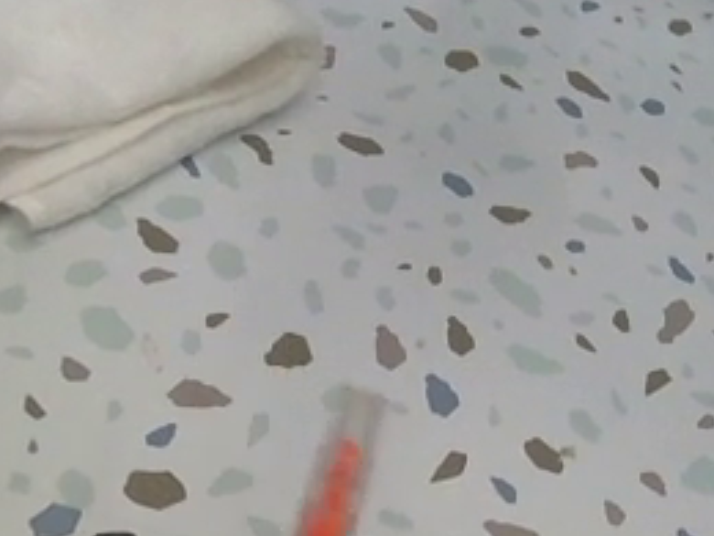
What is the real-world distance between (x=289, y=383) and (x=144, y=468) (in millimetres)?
64

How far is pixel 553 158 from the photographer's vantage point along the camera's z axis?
1.675 feet

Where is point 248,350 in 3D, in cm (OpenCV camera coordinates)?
(-3.9, 2.9, 37.7)

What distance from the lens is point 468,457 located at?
371 mm

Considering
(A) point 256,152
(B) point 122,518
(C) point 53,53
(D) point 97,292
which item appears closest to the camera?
(B) point 122,518

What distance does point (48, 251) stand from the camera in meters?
0.383

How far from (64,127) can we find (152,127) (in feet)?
0.121

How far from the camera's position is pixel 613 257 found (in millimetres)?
471

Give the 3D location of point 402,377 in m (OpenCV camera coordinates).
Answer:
(0.016, 0.040, 0.389)

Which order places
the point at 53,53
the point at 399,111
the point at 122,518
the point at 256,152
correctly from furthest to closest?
the point at 399,111 → the point at 256,152 → the point at 53,53 → the point at 122,518

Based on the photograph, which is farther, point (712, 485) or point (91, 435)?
point (712, 485)

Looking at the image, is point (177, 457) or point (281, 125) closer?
point (177, 457)

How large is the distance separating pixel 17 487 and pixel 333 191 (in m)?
0.191

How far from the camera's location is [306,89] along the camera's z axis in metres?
0.494

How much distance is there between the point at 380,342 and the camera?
398 millimetres

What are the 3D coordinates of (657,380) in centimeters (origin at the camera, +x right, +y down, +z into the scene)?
(11.8, 4.5, 42.5)

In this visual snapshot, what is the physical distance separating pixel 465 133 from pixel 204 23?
0.132 m

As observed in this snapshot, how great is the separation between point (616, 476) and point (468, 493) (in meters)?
0.060

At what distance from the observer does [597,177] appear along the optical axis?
510 mm

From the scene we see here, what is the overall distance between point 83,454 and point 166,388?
3.9 centimetres

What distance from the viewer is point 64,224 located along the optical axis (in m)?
0.394

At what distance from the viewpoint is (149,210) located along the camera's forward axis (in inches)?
16.20

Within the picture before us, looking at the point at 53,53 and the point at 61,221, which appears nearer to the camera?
the point at 61,221
